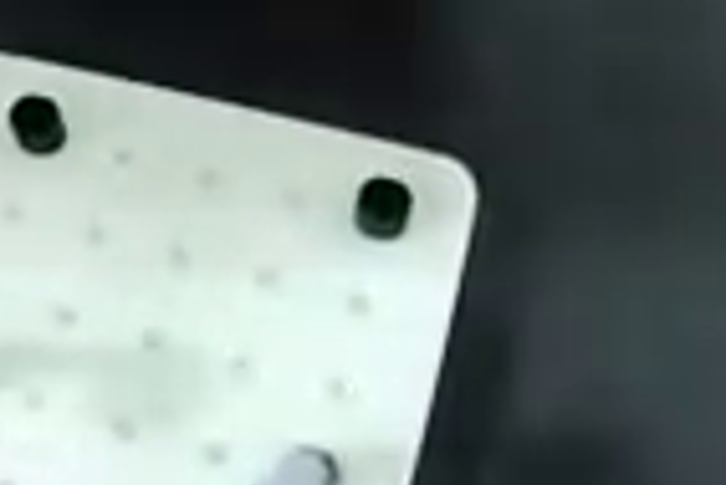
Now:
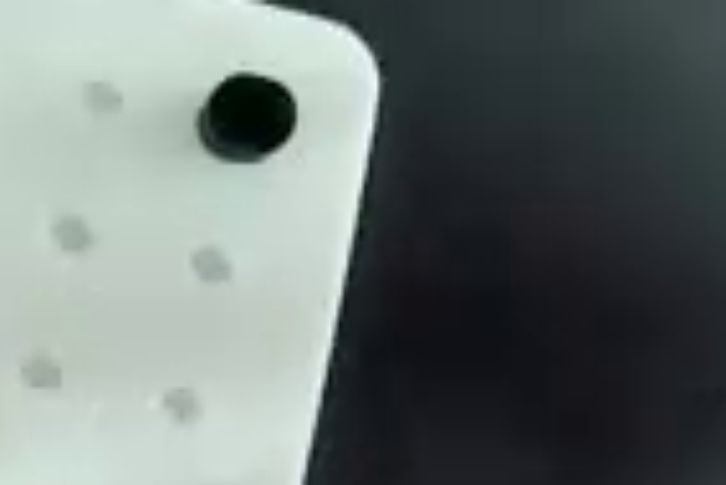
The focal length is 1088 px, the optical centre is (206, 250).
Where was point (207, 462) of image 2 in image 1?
[351, 424]
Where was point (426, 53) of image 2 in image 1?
[513, 180]
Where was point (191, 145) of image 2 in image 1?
[349, 229]
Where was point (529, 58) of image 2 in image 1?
[588, 184]
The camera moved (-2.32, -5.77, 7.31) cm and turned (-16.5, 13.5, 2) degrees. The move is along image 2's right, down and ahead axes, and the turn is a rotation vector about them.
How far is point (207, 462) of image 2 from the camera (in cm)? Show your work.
Match in image 1: (351, 424)
Lens distortion: small
Corrected for the turn = (351, 424) rotated by (16.5, -13.5, -2) degrees = (92, 106)
Parallax in y = 106 - 462 = -356 px
Pixels from centre = 106 - 250 = -144 px
Depth = (focal length × move down - pixels from centre × move ahead) / parallax = (1088 × (-5.77) - (-144) × 7.31) / (-356) = (-6277.76 - (-1052.64)) / (-356) = -5225.12 / (-356) = 14.7 cm
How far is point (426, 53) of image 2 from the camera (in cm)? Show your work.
Match in image 1: (513, 180)
Lens distortion: too large to triangulate
Estimated depth ≈ 16.9 cm
